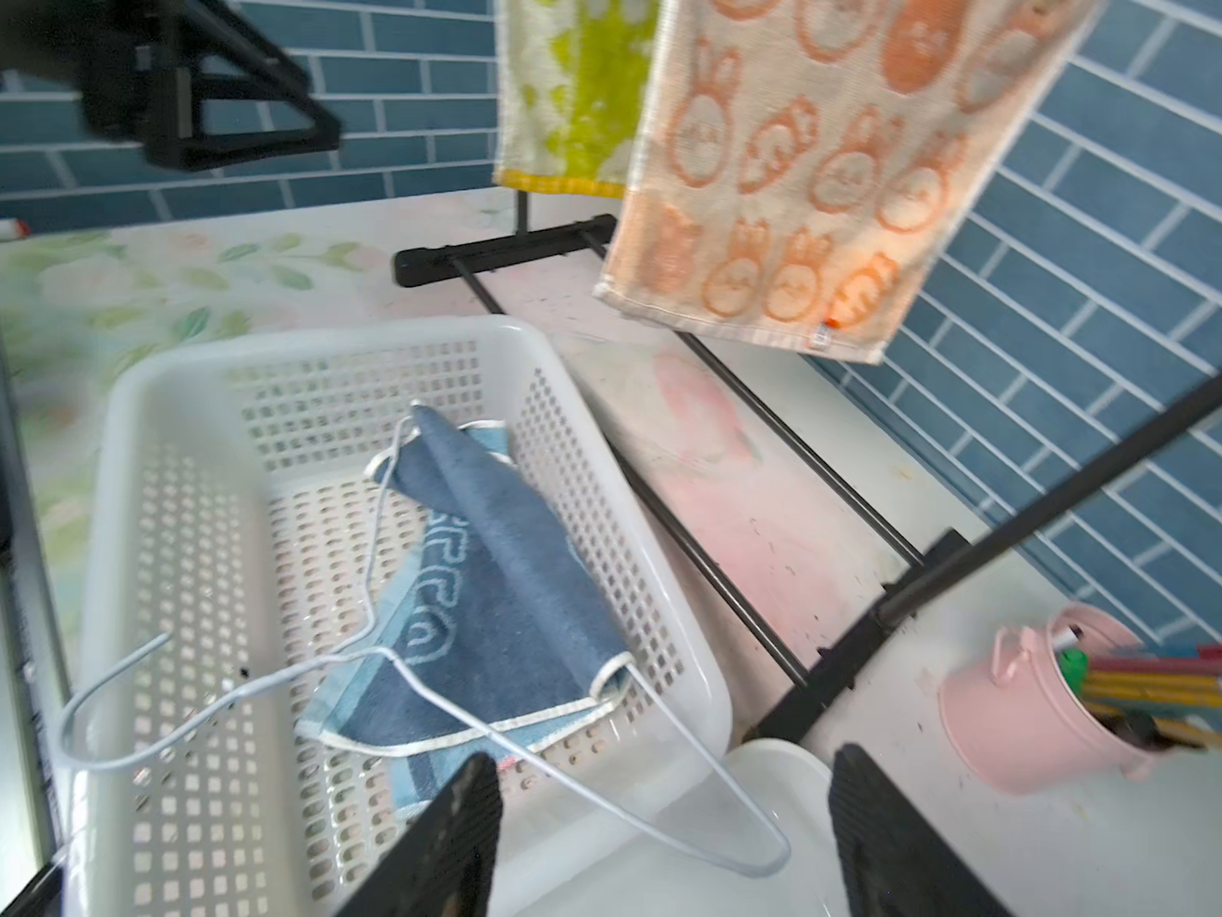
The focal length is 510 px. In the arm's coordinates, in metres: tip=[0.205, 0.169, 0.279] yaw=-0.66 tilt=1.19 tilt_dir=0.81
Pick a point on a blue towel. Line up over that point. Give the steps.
Blue towel: pixel (493, 613)
Where the gripper would land: (559, 871)
Error right in the picture ≈ -0.055 m
Error up in the picture ≈ 0.146 m
Picture right, in the arm's axes = (cos(yaw), sin(yaw)) = (cos(-0.66), sin(-0.66)) = (0.790, -0.613)
Picture up, in the arm's axes = (-sin(yaw), cos(yaw)) = (0.613, 0.790)
Move = error right · picture right + error up · picture up = -0.055 · (0.790, -0.613) + 0.146 · (0.613, 0.790) = (0.046, 0.149) m
Target = tip + move = (0.205, 0.169) + (0.046, 0.149) = (0.251, 0.318) m
Length of the move = √(0.046² + 0.149²) = 0.156 m
Lined up already (within 0.02 m)? 0.156 ≥ 0.02, so no
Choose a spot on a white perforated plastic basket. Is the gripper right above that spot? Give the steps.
White perforated plastic basket: pixel (244, 431)
Where the gripper would land: (559, 871)
Error right in the picture ≈ -0.251 m
Error up in the picture ≈ 0.240 m
Picture right, in the arm's axes = (cos(yaw), sin(yaw)) = (cos(-0.66), sin(-0.66)) = (0.790, -0.613)
Picture up, in the arm's axes = (-sin(yaw), cos(yaw)) = (0.613, 0.790)
Move = error right · picture right + error up · picture up = -0.251 · (0.790, -0.613) + 0.240 · (0.613, 0.790) = (-0.051, 0.343) m
Target = tip + move = (0.205, 0.169) + (-0.051, 0.343) = (0.154, 0.512) m
Length of the move = √((-0.051)² + 0.343²) = 0.347 m
Lined up (within 0.02 m)? 0.347 ≥ 0.02, so no
